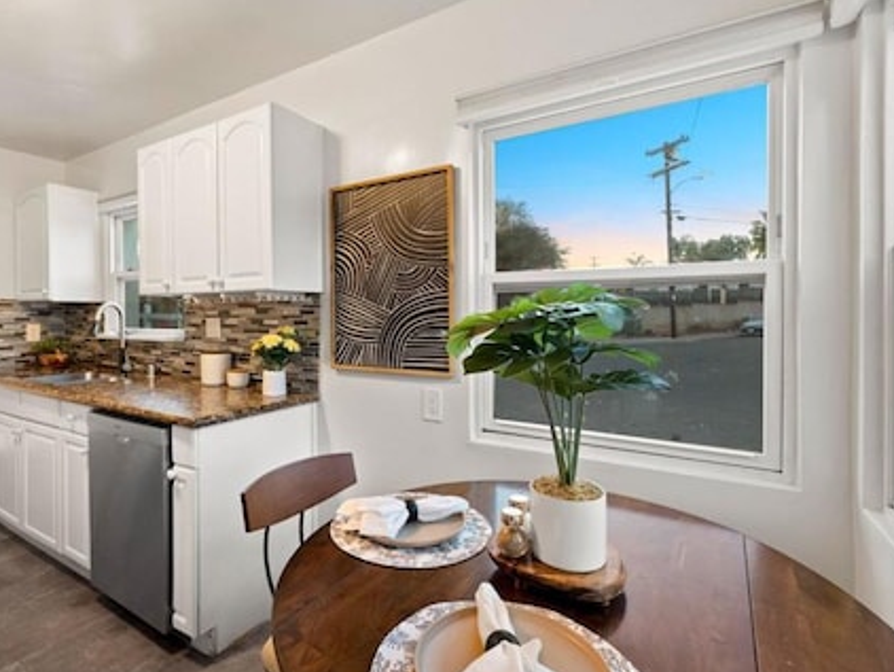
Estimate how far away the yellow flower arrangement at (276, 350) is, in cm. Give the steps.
Edges: (254, 356), (298, 335)
Physical size ~ 22.2 cm
Size in the image = sqrt((298 - 254)**2 + (356 - 335)**2) = 49 px
Focal length ~ 500 px
Depth = focal length * physical size / size in the image = 500 * 22.2 / 49 = 226.5 cm
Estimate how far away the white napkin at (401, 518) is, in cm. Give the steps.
Edges: (336, 520), (467, 511)
Physical size ~ 31.9 cm
Size in the image = sqrt((467 - 336)**2 + (520 - 511)**2) = 131 px
Depth = focal length * physical size / size in the image = 500 * 31.9 / 131 = 121.8 cm
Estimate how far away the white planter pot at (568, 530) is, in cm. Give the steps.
Edges: (581, 480), (580, 573)
Physical size ~ 17.4 cm
Size in the image = sqrt((581 - 580)**2 + (573 - 480)**2) = 93 px
Depth = focal length * physical size / size in the image = 500 * 17.4 / 93 = 93.5 cm
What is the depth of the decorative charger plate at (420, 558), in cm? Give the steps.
Edges: (330, 536), (492, 535)
Physical size ~ 35.1 cm
Size in the image = sqrt((492 - 330)**2 + (536 - 535)**2) = 162 px
Depth = focal length * physical size / size in the image = 500 * 35.1 / 162 = 108.3 cm
